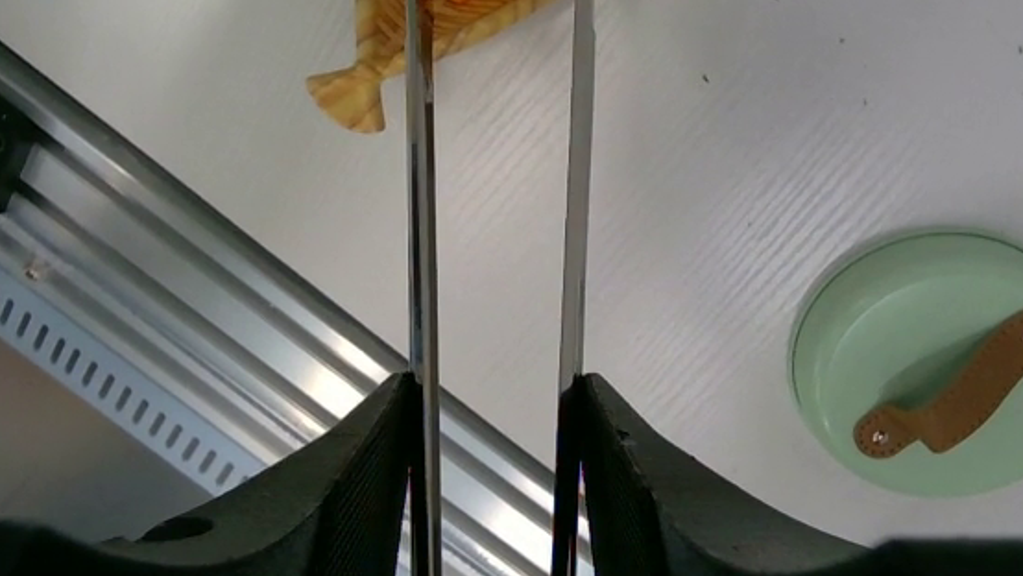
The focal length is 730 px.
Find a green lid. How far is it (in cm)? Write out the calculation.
Position in the image: (894, 324)
Opposite edges: (945, 233), (945, 495)
Size in pixels = 495 - 233 = 262 px
Actual size ≈ 10.5 cm
Depth = focal length * actual size / size in pixels = 730 * 10.5 / 262 = 29.3 cm
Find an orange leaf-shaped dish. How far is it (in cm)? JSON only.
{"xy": [346, 93], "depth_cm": 24.8}
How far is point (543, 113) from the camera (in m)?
0.292
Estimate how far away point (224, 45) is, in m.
0.309
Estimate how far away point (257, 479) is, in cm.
8.9
